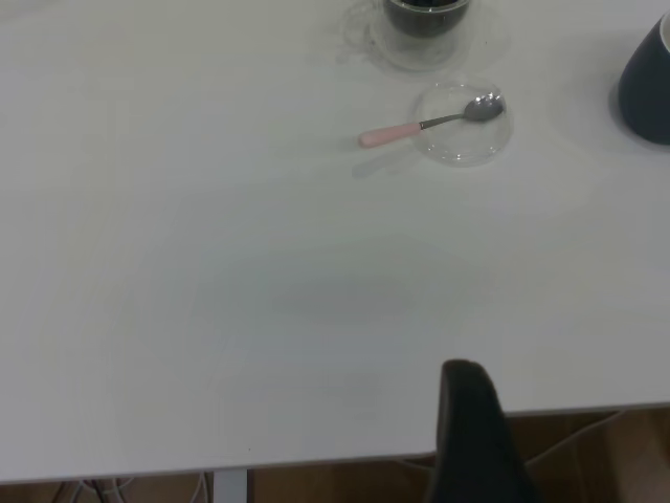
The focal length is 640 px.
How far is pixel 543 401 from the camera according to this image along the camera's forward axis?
46.4cm

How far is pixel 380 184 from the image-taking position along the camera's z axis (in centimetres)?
54.3

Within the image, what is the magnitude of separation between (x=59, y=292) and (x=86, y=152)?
0.132 metres

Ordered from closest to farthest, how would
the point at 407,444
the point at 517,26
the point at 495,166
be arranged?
the point at 407,444
the point at 495,166
the point at 517,26

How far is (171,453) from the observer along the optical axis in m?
0.455

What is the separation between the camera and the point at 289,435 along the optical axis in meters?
0.458

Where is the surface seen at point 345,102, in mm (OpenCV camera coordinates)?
(3, -142, 581)

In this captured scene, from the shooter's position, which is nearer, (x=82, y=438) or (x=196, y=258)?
(x=82, y=438)

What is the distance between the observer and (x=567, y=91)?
57.9cm

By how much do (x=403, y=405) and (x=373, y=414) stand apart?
0.076 feet

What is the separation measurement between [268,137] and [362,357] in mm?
216

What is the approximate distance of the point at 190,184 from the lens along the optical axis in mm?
547

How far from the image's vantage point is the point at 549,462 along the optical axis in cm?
115.7

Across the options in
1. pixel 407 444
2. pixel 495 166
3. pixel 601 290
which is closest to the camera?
pixel 407 444

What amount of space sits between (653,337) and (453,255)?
0.158 meters

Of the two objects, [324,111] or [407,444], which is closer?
[407,444]

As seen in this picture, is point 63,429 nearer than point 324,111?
Yes

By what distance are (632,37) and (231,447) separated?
0.510 metres

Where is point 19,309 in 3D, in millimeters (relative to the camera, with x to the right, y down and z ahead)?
(-250, 39, 503)

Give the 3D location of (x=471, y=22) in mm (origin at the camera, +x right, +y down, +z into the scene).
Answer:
(123, -226, 616)

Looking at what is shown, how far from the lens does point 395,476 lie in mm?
1116

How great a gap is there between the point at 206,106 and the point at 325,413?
0.976 feet

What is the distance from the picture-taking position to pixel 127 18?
62.9cm
